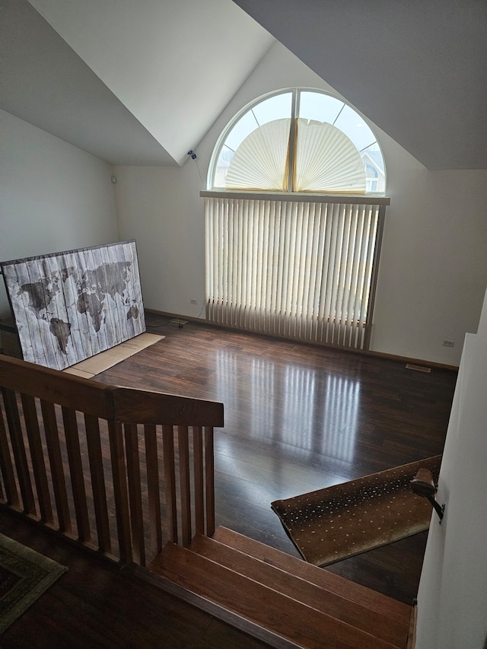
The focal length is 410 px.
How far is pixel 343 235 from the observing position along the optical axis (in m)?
4.47

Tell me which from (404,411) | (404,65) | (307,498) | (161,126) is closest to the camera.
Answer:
(404,65)

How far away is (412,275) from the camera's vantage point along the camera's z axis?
4.36 metres

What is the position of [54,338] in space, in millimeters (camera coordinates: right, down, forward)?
(-1878, 144, 4113)

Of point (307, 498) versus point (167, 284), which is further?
point (167, 284)

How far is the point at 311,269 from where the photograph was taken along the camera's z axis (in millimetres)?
4754

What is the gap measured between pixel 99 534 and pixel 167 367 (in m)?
2.78

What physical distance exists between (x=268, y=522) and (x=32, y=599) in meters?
1.33

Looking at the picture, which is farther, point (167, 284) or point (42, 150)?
point (167, 284)

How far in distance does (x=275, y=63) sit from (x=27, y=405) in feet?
14.4

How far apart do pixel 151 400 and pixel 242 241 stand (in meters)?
3.82

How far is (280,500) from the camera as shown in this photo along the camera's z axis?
2584 mm

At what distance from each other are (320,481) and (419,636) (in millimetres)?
1389

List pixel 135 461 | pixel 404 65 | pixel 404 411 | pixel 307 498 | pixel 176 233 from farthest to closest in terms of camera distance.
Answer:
pixel 176 233 > pixel 404 411 > pixel 307 498 > pixel 404 65 > pixel 135 461

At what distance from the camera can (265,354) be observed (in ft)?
15.6

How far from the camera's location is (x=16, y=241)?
15.8 ft

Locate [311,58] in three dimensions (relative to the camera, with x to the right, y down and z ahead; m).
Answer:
(0.41, -1.62, 2.51)

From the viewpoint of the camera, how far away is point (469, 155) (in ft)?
11.0

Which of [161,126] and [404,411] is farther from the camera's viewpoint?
[161,126]

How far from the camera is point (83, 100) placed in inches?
156

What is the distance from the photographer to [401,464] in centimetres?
292

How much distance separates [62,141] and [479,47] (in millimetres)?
4797

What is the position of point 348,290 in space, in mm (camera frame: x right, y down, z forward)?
(1169, -383, 4629)
